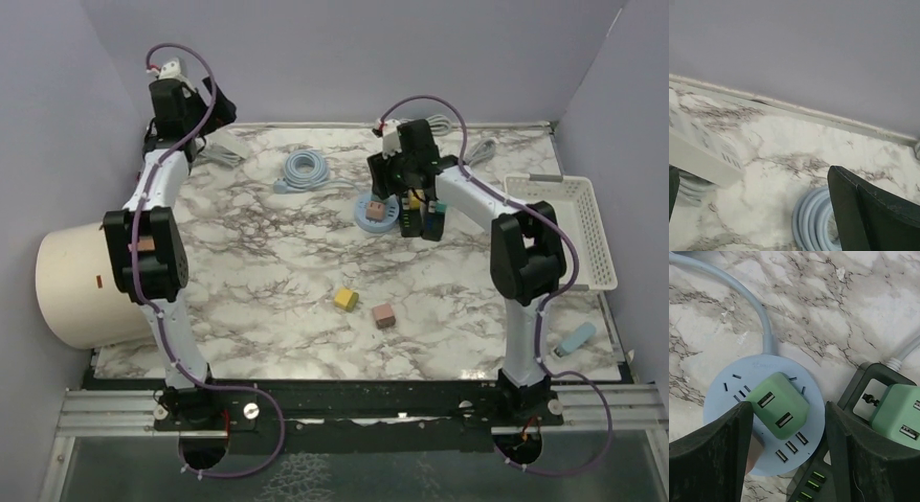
1. Camera view: the white power strip at (x=677, y=140) left or right of the gripper?
Left, judging by the image.
2. How far back from the lens is the white power strip at (x=677, y=140)?
Its depth is about 22.2 centimeters.
